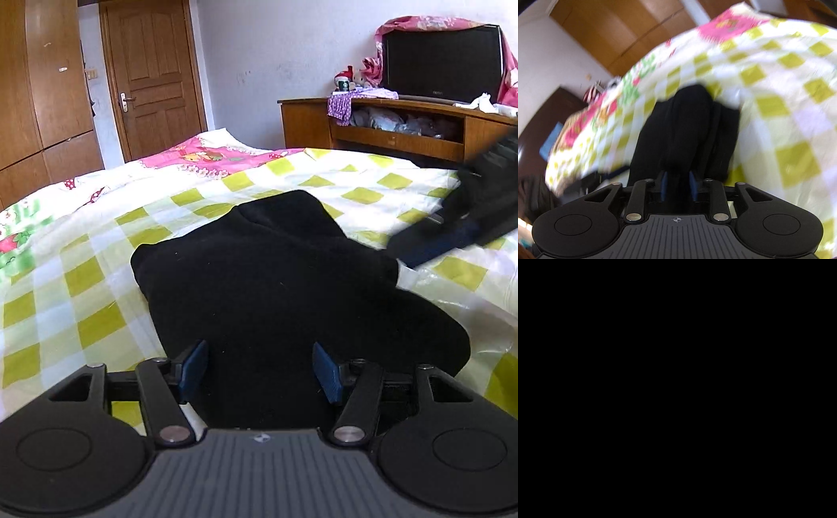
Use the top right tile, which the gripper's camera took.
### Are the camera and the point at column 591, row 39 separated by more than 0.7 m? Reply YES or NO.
YES

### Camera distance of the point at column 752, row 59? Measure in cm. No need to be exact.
30 cm

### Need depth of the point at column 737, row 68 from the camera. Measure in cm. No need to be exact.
31 cm

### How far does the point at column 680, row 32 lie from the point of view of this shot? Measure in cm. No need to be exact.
175 cm

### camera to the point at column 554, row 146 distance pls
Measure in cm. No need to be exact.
93 cm

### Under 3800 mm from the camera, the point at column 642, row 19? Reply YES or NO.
YES

